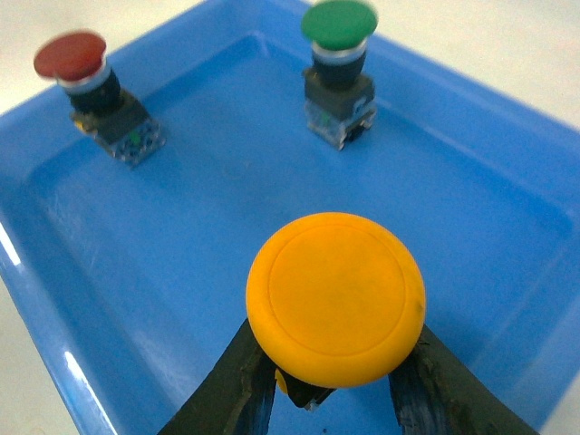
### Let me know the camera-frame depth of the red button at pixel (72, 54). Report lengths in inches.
Approximately 7.5 in.

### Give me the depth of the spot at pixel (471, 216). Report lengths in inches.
7.7 in, roughly.

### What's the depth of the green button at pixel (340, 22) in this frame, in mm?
That's 176 mm.

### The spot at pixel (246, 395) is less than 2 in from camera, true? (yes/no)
No.

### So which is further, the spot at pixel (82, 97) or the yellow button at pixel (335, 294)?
The spot at pixel (82, 97) lies farther out.

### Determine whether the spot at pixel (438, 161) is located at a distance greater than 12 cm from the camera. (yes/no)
Yes.

